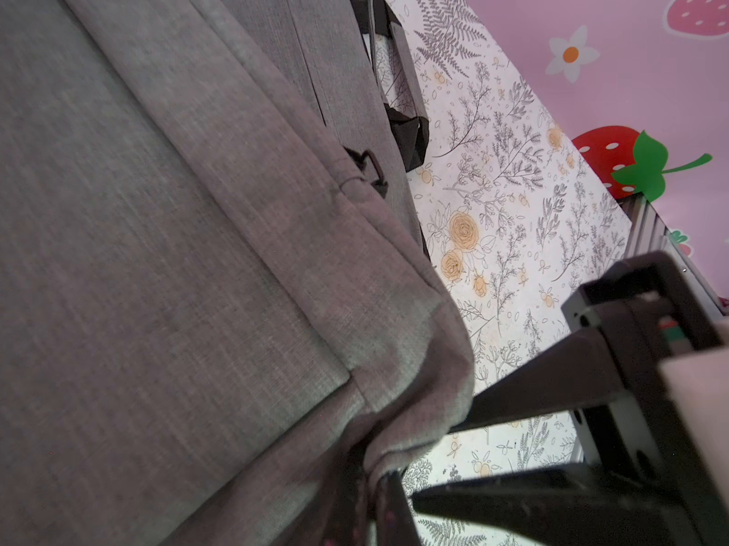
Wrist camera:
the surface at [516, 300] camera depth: 321 millimetres
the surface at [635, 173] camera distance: 441 millimetres
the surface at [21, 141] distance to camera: 79 millimetres
